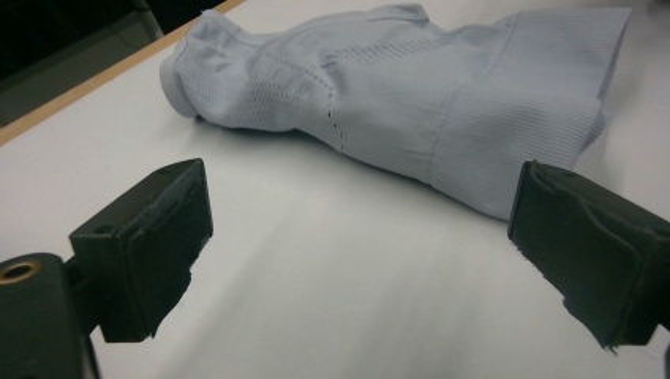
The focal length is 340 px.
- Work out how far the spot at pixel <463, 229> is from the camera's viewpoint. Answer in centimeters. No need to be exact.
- The camera is 16 cm from the spot at pixel <463, 229>.
